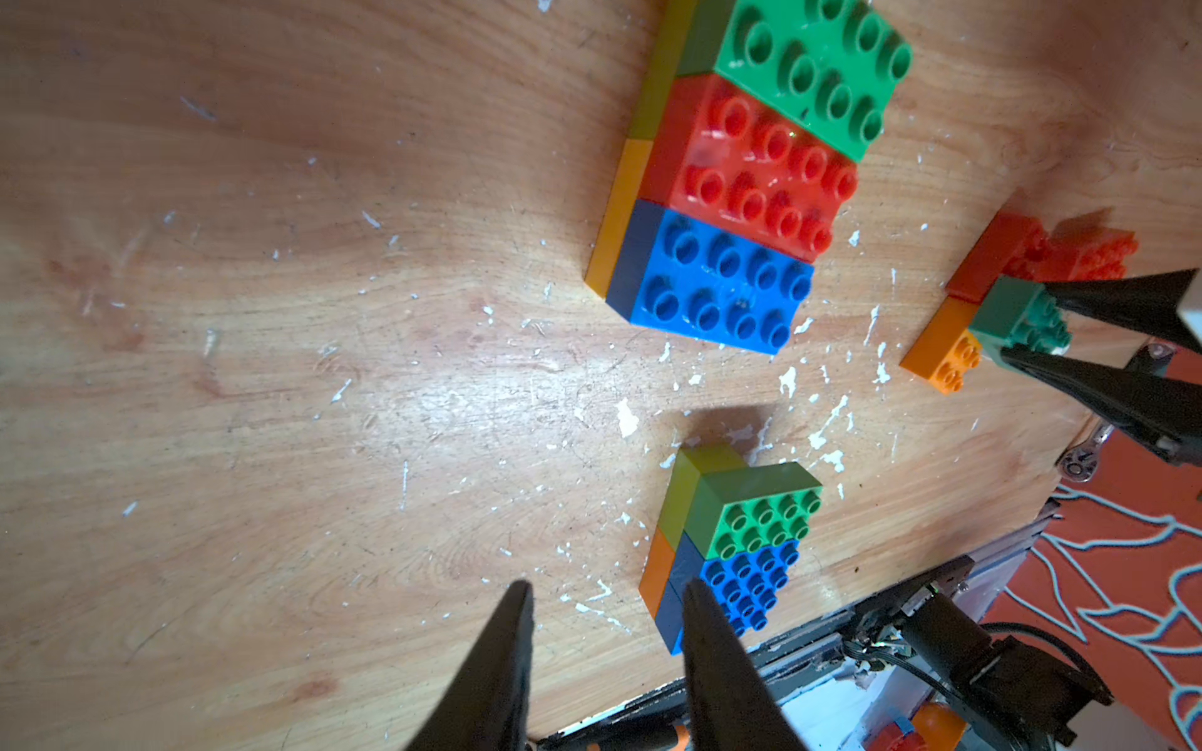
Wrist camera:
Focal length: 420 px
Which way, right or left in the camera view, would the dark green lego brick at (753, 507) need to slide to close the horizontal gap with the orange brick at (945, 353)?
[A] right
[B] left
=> [A] right
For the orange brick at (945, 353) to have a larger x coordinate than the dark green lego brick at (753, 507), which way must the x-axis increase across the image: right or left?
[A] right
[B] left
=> [A] right
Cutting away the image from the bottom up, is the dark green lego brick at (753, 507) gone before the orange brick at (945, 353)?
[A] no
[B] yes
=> [B] yes
